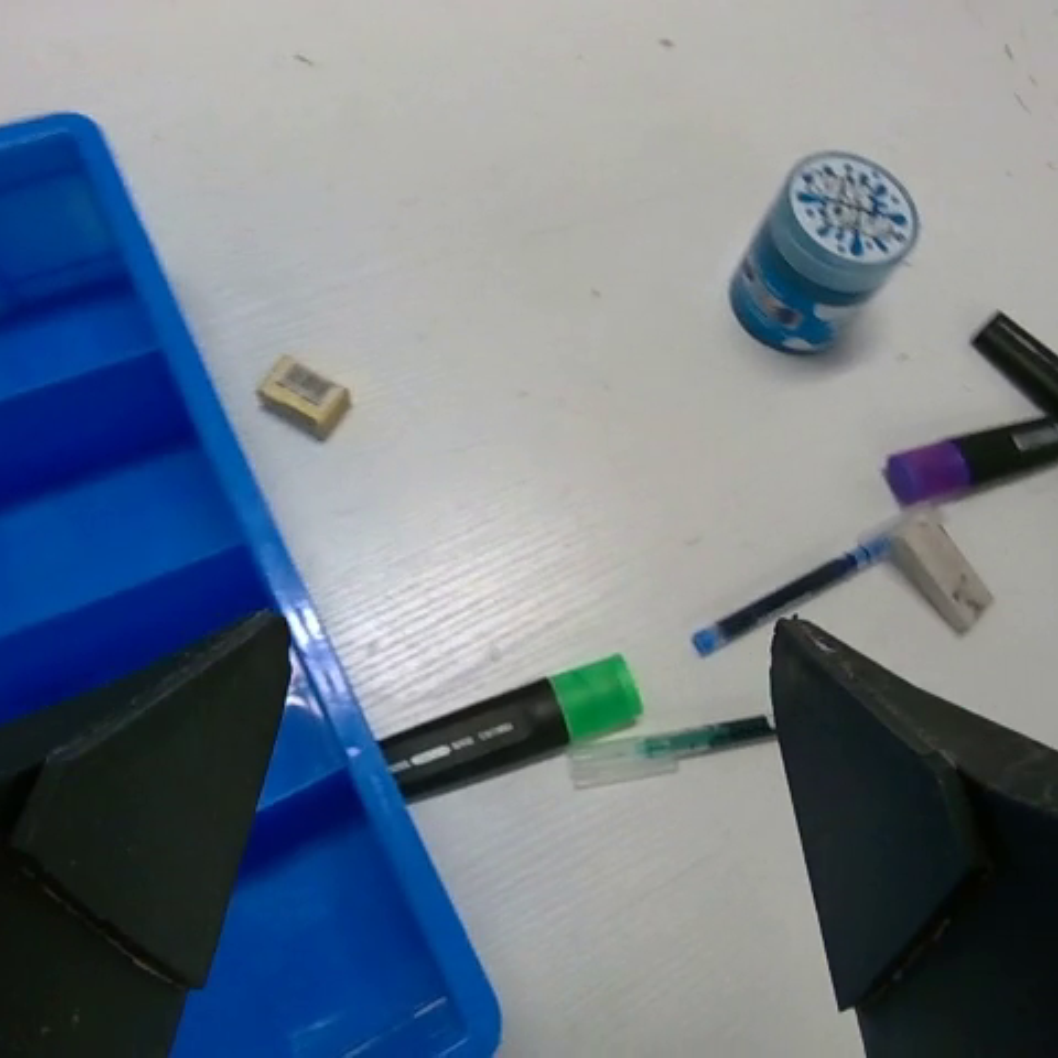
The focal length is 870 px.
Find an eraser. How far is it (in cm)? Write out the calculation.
Position in the image: (305, 397)
Edge pixels: (267, 376), (340, 417)
Size in the image = √((340 − 267)² + (417 − 376)²) = 84 px
Actual size ≈ 3.5 cm
Depth = focal length × actual size ÷ size in the image = 870 × 3.5 ÷ 84 = 36.2 cm
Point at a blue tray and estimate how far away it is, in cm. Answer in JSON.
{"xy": [71, 523], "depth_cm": 33.8}
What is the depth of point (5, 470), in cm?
32.4
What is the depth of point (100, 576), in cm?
33.4
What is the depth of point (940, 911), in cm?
8.3
